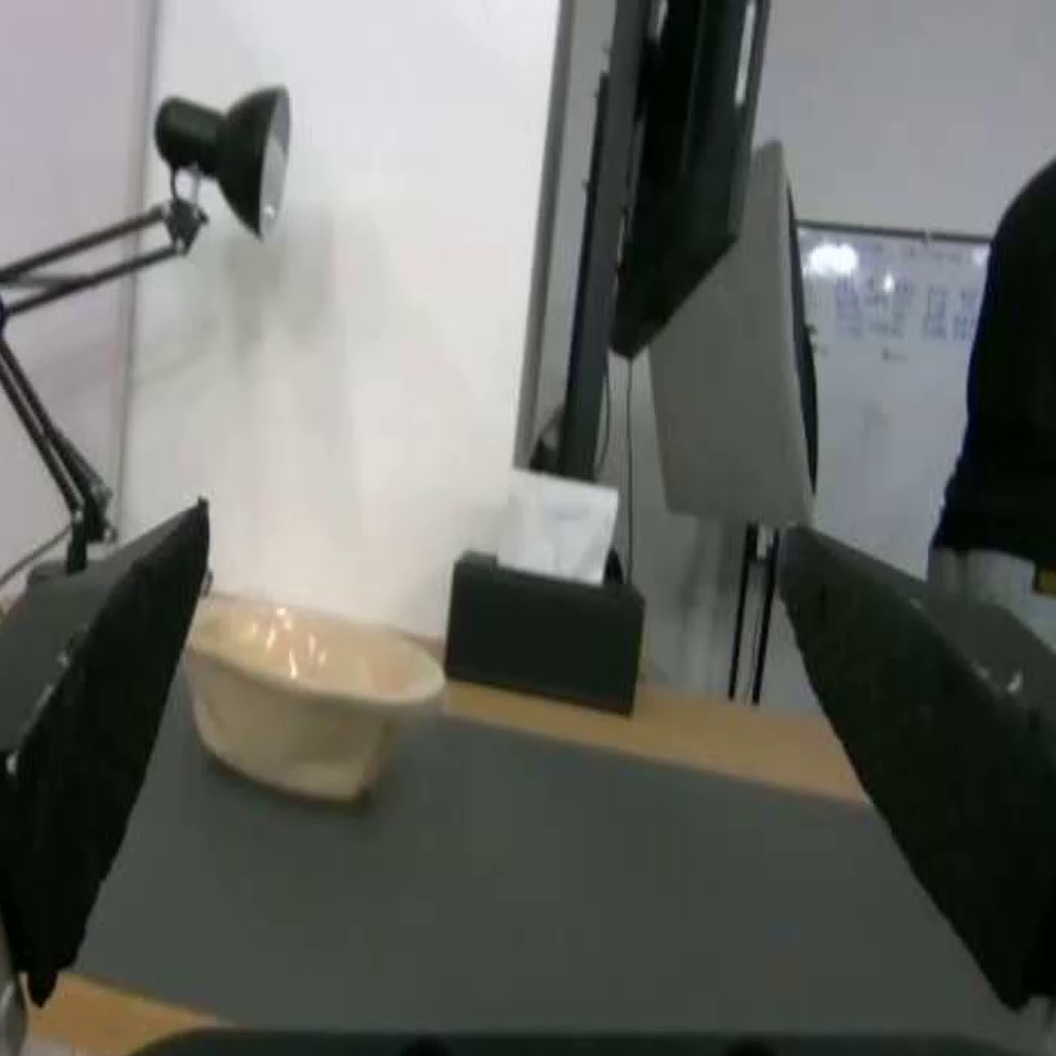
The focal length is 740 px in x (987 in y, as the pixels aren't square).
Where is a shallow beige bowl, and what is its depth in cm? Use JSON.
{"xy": [309, 696], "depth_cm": 43.2}
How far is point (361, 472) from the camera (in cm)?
96.7
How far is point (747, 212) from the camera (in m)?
1.71
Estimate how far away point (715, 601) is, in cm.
302.8
